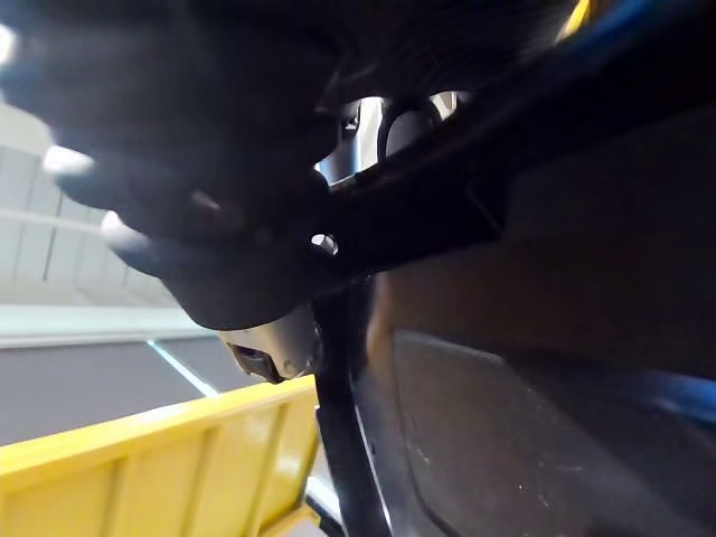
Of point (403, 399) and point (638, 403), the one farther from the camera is point (403, 399).
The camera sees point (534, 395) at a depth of 6.7 cm.
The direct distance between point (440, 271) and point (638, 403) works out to 4.0 cm.
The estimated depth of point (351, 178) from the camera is 7.3 cm.
